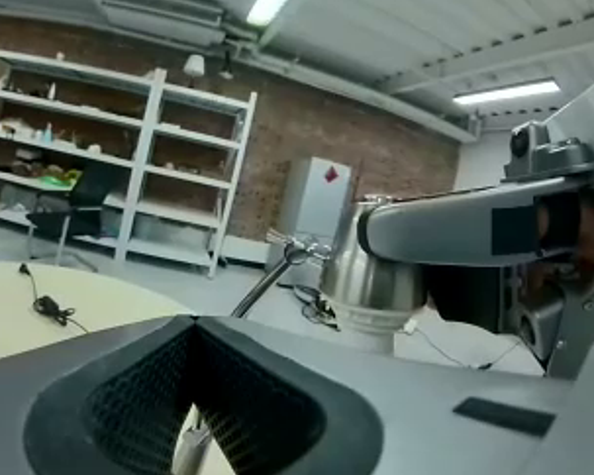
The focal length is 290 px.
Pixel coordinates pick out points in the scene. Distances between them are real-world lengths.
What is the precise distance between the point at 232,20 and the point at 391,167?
2.971 metres

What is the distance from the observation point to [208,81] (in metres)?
3.026

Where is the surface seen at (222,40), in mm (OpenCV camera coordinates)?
(-674, -2094, 2653)

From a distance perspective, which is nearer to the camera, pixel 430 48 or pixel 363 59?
pixel 430 48

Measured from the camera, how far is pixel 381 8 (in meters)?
2.232

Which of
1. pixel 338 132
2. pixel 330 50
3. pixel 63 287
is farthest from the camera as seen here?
pixel 338 132

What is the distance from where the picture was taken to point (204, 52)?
288.4 cm

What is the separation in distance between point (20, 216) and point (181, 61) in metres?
2.524

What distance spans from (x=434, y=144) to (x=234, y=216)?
3370 mm

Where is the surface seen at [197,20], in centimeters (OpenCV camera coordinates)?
(-82.3, -205.6, 222.4)

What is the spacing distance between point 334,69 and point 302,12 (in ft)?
4.338

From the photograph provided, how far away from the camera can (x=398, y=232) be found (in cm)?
13.8

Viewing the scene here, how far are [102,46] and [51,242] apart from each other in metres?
2.340

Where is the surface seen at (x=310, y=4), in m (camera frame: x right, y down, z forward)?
(0.276, -2.079, 2.288)

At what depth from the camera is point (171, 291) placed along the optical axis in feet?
7.862

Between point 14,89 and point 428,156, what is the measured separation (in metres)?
5.748

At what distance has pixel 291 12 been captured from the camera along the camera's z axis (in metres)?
2.186

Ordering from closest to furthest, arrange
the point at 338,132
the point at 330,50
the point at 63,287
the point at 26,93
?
the point at 63,287 → the point at 26,93 → the point at 330,50 → the point at 338,132

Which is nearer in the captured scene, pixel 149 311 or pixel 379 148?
pixel 149 311

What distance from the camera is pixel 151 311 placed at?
2.438ft

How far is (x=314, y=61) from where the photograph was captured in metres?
3.518

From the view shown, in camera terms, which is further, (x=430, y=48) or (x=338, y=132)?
(x=338, y=132)

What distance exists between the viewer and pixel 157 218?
9.534 ft
